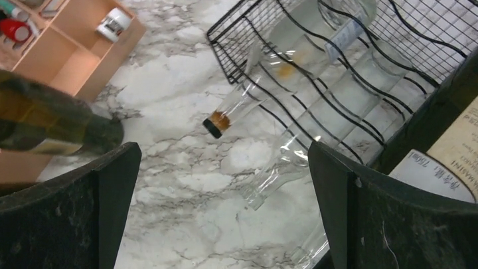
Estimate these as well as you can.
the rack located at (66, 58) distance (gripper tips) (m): 0.393
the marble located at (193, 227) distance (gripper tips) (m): 0.281
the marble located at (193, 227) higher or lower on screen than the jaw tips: lower
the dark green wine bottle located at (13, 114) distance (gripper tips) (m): 0.212
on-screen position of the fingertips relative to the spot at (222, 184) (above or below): above
